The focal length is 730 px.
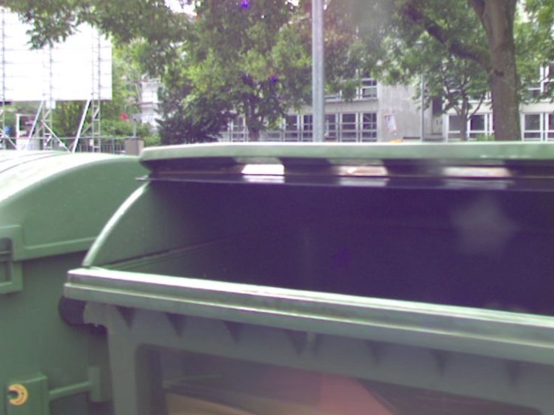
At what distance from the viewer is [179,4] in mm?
11945

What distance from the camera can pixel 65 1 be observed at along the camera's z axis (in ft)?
29.9

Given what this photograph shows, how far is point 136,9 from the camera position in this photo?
11.2 metres

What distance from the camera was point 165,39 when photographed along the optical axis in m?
13.8

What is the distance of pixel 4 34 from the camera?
2839 centimetres

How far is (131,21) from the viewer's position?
11.0 metres

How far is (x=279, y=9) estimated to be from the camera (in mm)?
13891

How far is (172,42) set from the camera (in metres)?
14.4

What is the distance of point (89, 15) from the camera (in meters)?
10.7
